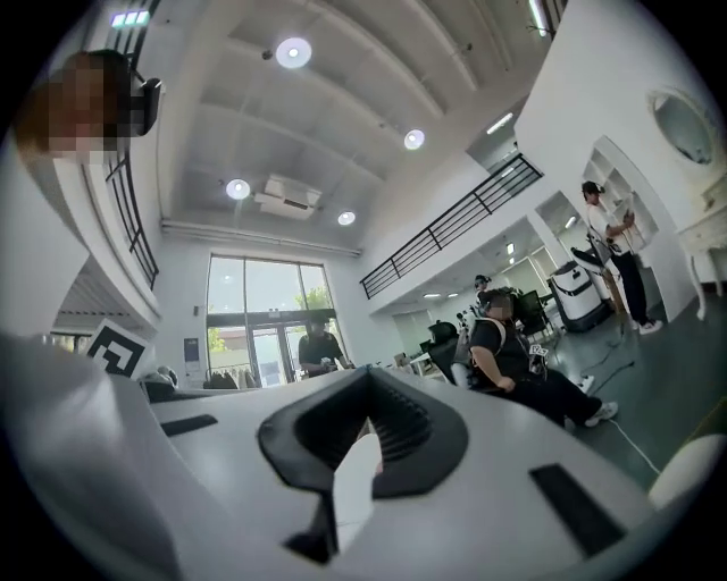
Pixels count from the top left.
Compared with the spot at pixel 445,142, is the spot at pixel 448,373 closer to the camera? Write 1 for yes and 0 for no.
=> 1
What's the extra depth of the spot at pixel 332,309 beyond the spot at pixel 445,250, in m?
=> 1.29 metres.
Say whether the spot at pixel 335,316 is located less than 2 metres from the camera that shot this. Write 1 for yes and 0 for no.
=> 0
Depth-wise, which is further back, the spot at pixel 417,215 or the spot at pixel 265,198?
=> The spot at pixel 417,215.
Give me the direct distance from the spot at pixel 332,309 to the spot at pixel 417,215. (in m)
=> 3.90 metres.
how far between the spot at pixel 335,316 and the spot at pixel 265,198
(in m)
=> 3.87 metres.
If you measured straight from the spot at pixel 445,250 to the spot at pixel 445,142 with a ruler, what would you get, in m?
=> 3.38 metres.
